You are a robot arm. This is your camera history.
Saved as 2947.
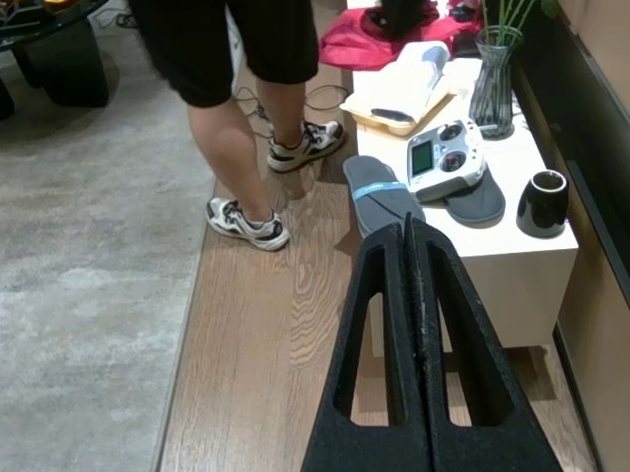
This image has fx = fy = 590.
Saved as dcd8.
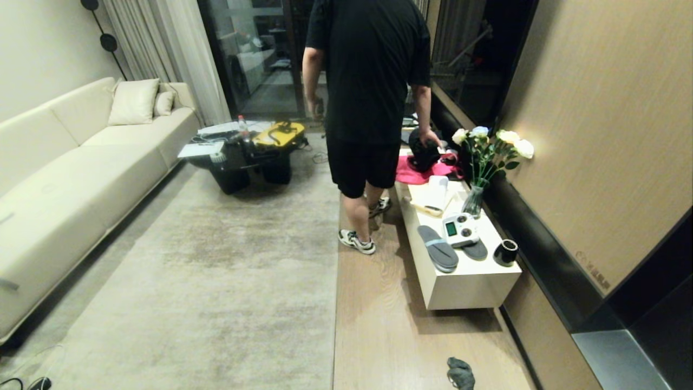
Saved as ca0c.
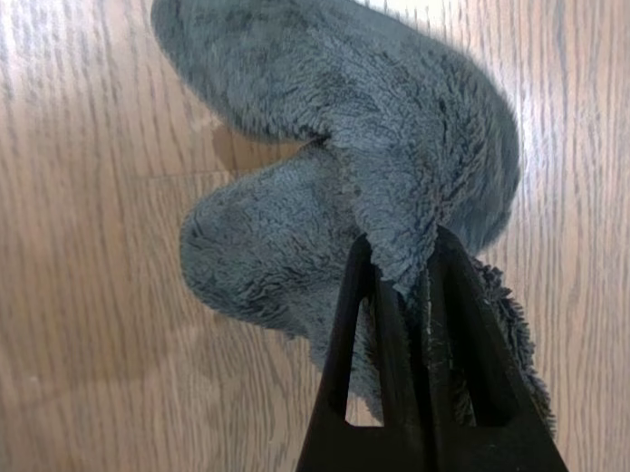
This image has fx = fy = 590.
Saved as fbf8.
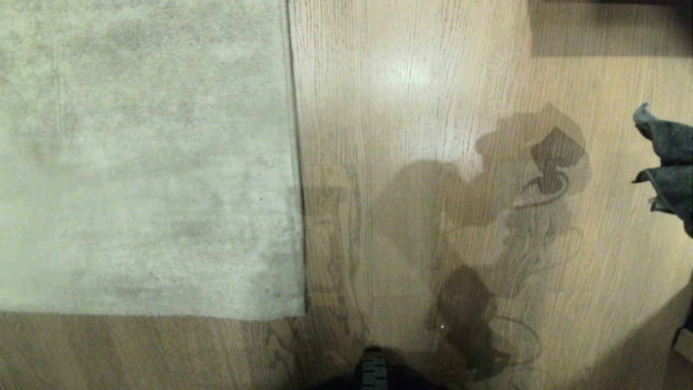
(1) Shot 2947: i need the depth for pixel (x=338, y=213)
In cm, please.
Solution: It's about 173 cm away.
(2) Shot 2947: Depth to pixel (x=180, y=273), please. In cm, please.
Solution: Close to 161 cm.
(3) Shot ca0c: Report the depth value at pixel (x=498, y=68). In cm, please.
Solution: Depth: 38 cm.
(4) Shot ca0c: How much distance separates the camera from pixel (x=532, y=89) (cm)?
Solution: I'd say 39 cm.
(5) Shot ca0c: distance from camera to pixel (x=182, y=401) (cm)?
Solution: I'd estimate 41 cm.
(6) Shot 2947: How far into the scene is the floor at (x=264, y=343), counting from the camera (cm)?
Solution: That's 141 cm.
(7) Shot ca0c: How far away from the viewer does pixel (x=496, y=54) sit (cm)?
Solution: The camera is 38 cm from pixel (x=496, y=54).
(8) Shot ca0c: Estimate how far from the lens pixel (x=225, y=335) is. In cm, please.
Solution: About 40 cm from the camera.
